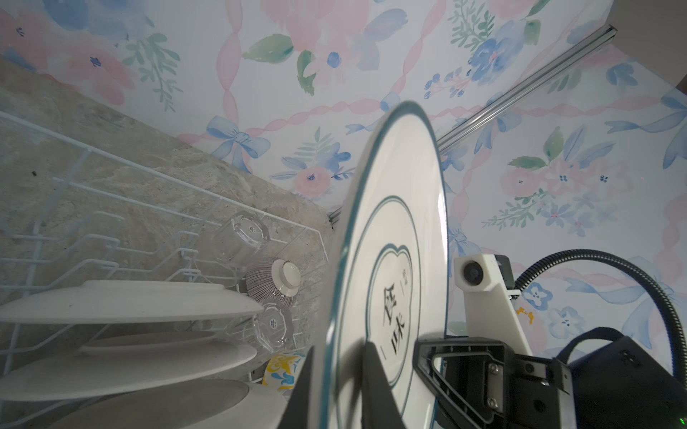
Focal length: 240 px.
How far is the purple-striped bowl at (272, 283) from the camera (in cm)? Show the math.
Actual span: about 9.9 cm
Opposite edges: (244, 275), (299, 286)
Apparent span = sqrt((299 - 244)^2 + (286 - 275)^2) = 56 px
Distance = focal length * actual span / apparent span = 240 * 9.9 / 56 = 42.4 cm
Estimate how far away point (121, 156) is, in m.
0.379
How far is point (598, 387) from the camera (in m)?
0.186
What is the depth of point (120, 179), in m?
0.360
